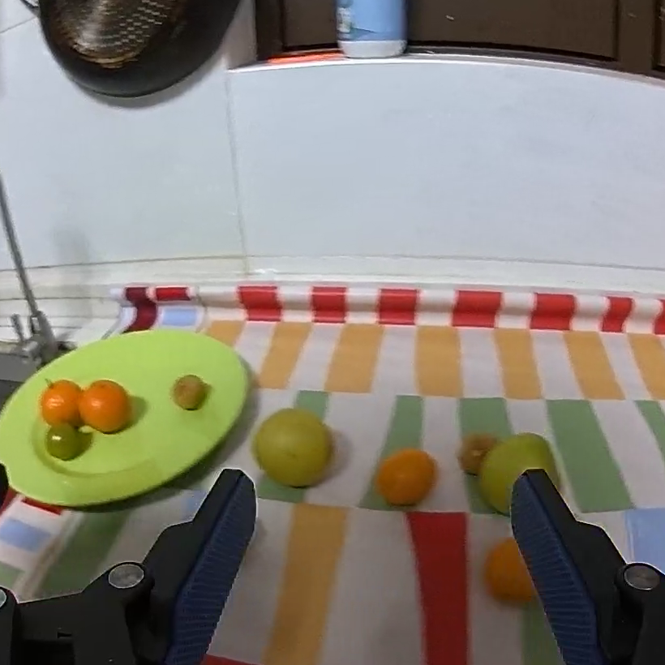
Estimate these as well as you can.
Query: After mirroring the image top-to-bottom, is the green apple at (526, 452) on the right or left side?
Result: Right
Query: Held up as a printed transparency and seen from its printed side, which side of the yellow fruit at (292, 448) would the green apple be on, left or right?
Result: Right
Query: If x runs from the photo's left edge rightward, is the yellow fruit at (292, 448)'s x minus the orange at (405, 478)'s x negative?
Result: Yes
